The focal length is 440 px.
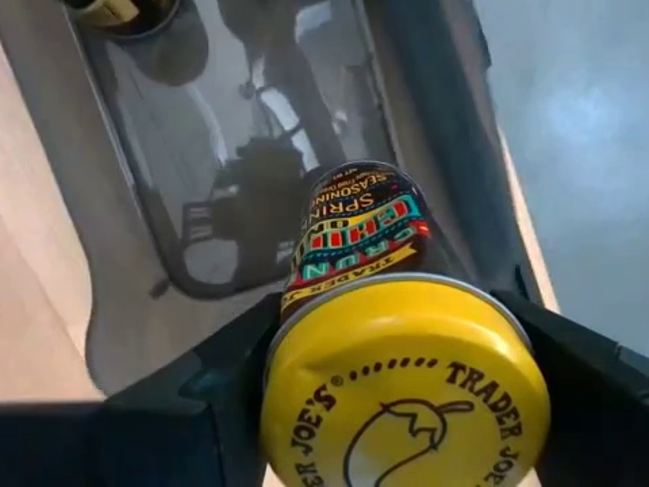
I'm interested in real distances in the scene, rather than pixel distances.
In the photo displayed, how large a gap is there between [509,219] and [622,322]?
2.998 feet

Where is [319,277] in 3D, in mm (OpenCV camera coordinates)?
(-1, 6, 83)

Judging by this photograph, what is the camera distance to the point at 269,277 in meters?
0.214

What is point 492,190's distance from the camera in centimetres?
20.5

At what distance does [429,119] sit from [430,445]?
16.7 centimetres

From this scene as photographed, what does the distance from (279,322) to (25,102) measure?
0.175 metres

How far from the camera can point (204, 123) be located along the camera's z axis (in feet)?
0.655

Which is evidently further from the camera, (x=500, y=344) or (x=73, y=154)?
(x=73, y=154)

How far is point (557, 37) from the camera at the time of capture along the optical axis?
78.9 centimetres

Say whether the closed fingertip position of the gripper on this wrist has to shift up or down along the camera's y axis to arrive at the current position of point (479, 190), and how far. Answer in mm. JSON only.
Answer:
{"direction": "up", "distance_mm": 44}

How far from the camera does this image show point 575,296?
0.884 metres

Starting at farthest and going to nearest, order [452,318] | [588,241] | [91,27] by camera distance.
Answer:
[588,241] → [91,27] → [452,318]

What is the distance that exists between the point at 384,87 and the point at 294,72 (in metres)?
0.043

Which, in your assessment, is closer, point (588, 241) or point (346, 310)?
point (346, 310)

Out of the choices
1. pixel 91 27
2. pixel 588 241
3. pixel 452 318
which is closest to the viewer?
pixel 452 318

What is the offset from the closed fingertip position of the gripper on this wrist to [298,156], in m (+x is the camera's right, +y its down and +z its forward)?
(-0.027, -0.059, 0.098)

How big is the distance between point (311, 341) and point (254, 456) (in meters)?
0.028

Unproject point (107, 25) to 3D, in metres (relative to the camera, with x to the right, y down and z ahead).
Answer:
(-0.088, -0.089, 0.180)

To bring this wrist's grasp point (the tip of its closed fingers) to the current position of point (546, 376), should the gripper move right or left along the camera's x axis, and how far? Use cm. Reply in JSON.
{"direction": "right", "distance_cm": 2.4}

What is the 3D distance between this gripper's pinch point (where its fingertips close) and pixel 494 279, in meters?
0.129

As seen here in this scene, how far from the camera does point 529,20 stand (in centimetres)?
77.9

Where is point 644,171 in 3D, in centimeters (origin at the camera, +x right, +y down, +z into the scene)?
(66.1, -14.9, 86.9)

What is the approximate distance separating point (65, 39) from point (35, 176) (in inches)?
2.35

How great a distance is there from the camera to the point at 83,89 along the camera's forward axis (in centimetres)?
19.1

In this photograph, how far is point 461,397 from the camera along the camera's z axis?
0.065 m

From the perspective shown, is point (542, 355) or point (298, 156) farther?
point (298, 156)

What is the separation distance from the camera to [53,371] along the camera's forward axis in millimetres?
208
